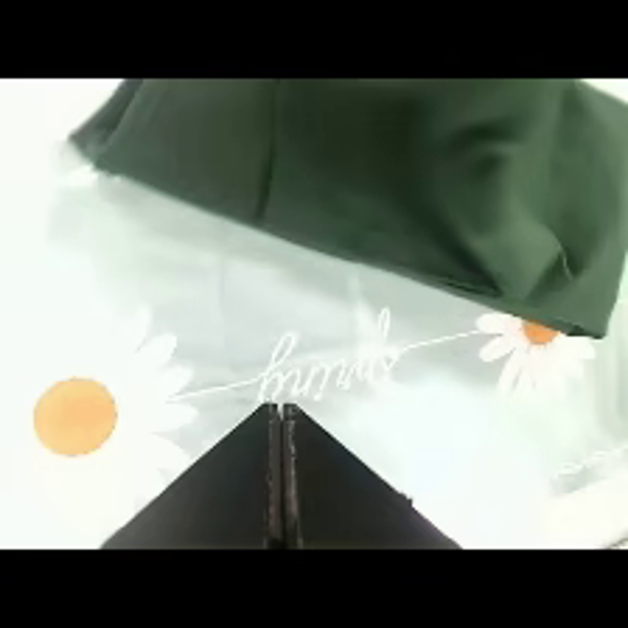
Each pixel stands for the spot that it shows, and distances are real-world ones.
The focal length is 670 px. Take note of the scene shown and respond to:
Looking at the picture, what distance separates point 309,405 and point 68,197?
166 millimetres

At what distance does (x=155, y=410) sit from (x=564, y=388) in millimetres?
295

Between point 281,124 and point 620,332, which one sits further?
point 620,332

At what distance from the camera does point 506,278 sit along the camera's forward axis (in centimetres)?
44.1

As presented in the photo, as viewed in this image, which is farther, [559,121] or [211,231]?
[559,121]

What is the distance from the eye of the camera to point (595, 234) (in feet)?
1.575

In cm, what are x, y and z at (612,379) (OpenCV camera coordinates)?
(23.7, 4.1, 49.9)

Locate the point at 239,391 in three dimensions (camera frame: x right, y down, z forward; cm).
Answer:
(-2.8, 3.5, 35.5)

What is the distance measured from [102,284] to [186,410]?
2.99 inches

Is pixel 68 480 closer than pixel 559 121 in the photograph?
Yes

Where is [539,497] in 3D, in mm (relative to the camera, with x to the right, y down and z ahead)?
(172, 121, 469)

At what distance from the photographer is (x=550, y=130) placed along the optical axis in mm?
455

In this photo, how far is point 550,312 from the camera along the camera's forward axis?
0.463 metres

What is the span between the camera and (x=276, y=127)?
14.09 inches

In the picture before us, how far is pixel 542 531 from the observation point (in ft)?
1.552

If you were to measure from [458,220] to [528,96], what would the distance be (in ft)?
0.338

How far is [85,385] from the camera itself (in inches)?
12.49

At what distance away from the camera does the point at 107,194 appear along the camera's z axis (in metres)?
0.319

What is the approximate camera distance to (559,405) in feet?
1.551

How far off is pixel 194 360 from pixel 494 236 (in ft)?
0.707
